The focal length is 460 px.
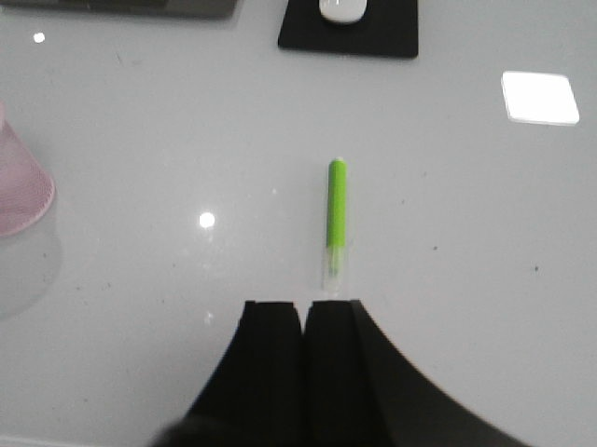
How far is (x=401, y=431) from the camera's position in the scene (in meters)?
0.071

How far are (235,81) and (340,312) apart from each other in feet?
1.409

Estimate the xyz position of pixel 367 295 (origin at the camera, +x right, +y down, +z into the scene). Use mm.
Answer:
(57, 66, 365)

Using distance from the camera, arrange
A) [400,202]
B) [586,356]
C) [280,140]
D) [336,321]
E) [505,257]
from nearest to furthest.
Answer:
[336,321]
[586,356]
[505,257]
[400,202]
[280,140]

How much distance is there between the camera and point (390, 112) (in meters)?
0.474

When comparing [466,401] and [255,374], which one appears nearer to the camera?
[255,374]

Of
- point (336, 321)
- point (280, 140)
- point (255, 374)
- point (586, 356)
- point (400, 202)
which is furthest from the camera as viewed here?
point (280, 140)

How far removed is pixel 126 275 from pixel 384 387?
332mm

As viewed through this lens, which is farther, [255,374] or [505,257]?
[505,257]

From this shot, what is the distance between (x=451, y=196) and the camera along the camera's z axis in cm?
41.6

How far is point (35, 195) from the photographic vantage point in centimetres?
39.5

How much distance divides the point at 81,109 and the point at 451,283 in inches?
15.64

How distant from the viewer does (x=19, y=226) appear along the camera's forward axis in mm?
396

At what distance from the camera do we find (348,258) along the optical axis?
0.383 meters

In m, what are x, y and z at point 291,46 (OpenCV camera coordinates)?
(-0.005, -0.192, 0.531)

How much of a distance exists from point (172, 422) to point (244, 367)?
264 mm

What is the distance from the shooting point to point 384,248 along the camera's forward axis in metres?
0.388

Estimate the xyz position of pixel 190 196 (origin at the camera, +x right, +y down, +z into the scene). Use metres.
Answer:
(-0.095, -0.015, 0.418)

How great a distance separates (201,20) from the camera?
0.559 meters

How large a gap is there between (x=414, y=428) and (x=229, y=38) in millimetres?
534

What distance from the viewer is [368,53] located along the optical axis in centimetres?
52.2

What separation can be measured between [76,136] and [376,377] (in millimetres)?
452

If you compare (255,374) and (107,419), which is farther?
(107,419)
